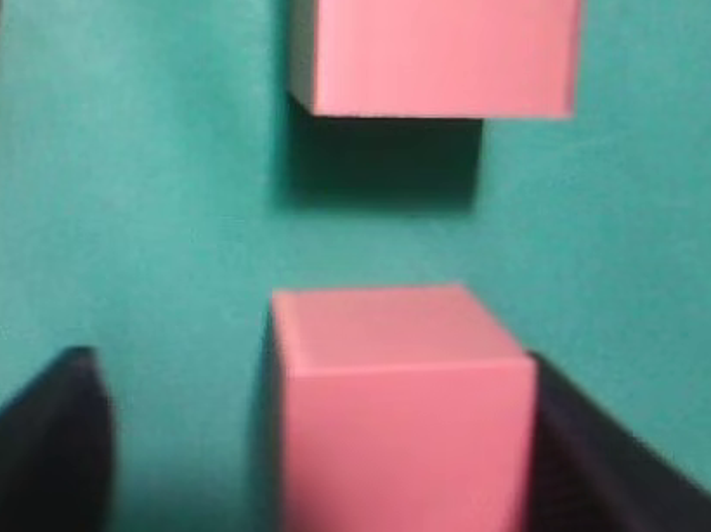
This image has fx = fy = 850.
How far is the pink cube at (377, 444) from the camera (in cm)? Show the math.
Physical size ≈ 3.1 cm
Edges: (278, 448), (534, 438)
Size in the image = √((534 − 278)² + (448 − 438)²) = 256 px
Depth = focal length × physical size / size in the image = 850 × 3.1 / 256 = 10.3 cm
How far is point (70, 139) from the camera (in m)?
0.12
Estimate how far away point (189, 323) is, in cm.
12.6
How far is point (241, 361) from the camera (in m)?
0.13
